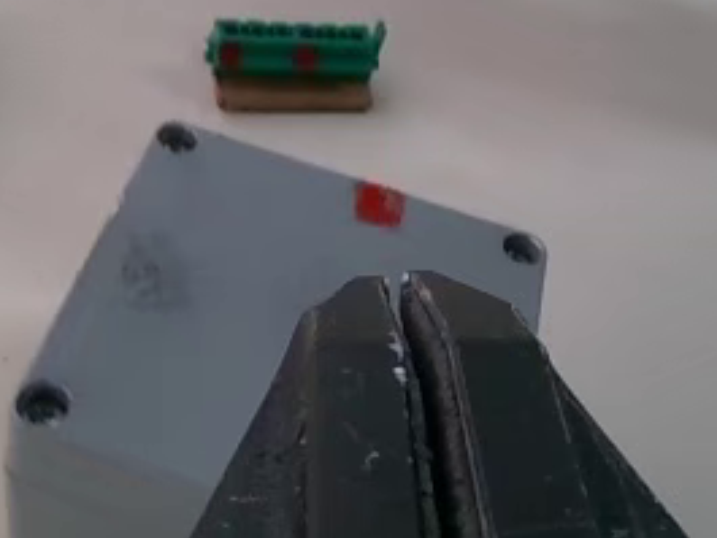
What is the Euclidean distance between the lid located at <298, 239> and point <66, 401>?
about 48 mm

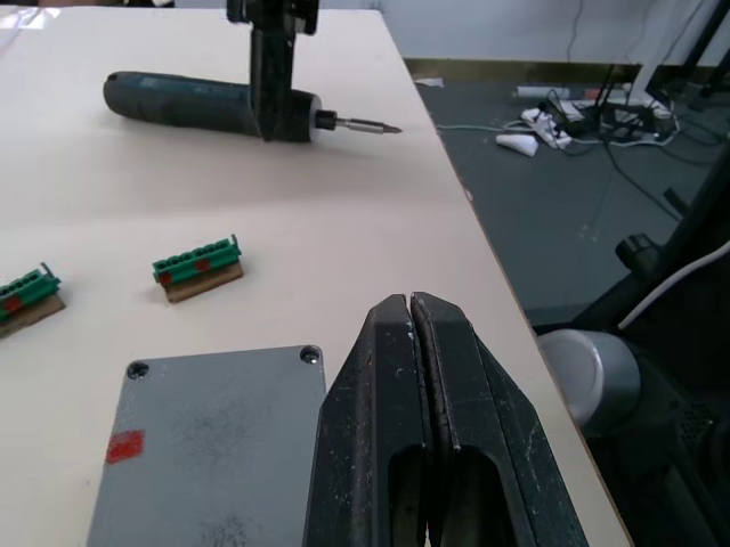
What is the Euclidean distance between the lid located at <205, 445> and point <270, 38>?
about 230 mm

